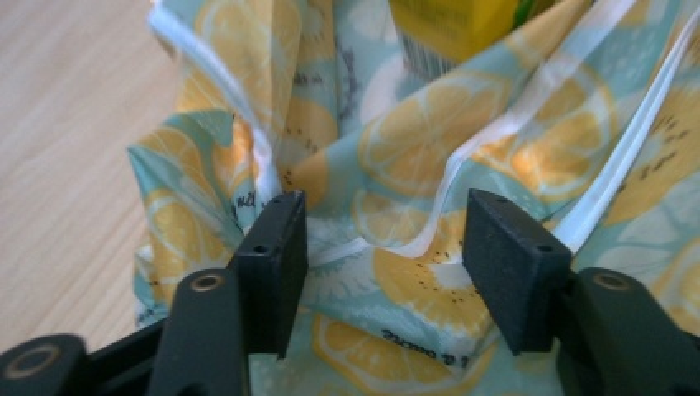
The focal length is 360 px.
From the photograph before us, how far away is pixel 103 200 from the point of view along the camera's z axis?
186 millimetres

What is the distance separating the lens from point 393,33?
0.160 meters

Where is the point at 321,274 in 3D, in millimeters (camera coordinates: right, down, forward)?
(-9, 24, 112)

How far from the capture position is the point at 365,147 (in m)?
0.126

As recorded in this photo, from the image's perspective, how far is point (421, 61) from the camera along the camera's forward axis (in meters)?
0.140

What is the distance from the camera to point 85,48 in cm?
24.5

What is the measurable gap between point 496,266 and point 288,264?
47 mm

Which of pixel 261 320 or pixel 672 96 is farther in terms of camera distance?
pixel 672 96

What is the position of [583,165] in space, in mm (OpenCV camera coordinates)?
(73, -10, 109)

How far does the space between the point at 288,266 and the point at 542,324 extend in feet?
0.174

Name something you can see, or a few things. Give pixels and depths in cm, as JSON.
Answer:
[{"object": "bag", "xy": [413, 149], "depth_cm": 12.1}, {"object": "carton", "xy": [446, 25], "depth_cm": 11.4}]

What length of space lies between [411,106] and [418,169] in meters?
0.021

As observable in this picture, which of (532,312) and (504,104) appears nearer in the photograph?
(532,312)

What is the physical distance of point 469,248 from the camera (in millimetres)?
97

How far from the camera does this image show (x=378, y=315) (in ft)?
0.320

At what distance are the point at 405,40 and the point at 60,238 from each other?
0.198 meters

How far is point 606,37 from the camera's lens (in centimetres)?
11.7

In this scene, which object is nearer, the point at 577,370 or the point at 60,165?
the point at 577,370
